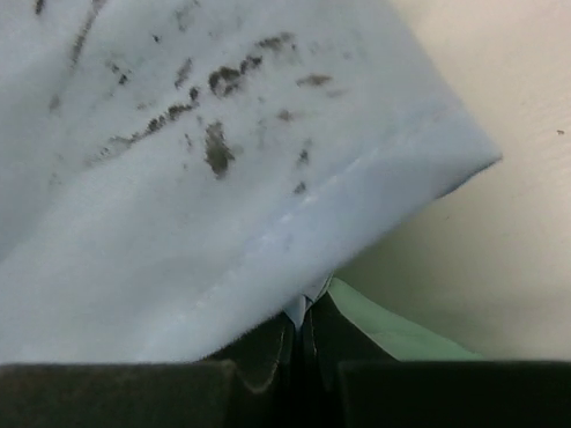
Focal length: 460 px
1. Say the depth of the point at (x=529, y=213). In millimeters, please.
175 millimeters.
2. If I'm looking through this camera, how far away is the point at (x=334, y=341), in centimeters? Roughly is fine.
9 centimeters.
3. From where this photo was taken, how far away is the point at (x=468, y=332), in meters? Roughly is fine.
That's 0.18 meters.
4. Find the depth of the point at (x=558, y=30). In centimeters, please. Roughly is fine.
Roughly 18 centimeters.
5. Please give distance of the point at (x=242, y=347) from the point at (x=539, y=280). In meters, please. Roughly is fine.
Straight line: 0.13 meters.
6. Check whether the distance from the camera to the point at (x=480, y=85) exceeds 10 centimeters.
Yes.
